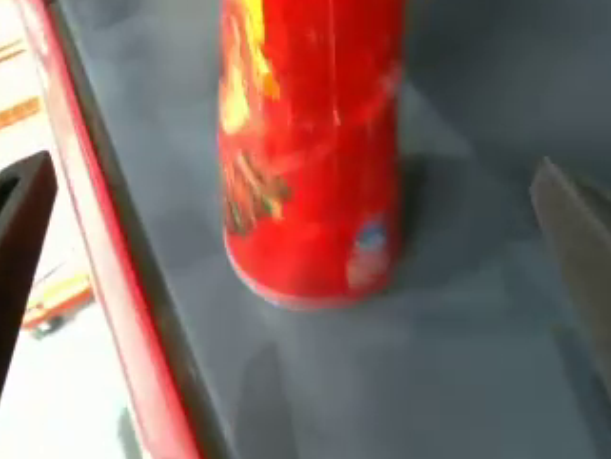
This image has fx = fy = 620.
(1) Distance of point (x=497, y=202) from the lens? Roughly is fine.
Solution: About 26 cm
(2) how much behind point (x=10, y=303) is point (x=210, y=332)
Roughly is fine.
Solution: About 13 cm
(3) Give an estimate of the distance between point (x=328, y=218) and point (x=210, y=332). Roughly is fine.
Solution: About 6 cm
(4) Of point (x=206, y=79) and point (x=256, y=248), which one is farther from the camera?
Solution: Point (x=206, y=79)
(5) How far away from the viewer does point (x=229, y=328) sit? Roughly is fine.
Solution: About 22 cm
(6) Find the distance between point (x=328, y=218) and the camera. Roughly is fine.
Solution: About 20 cm
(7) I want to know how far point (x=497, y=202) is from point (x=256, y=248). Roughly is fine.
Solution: About 11 cm
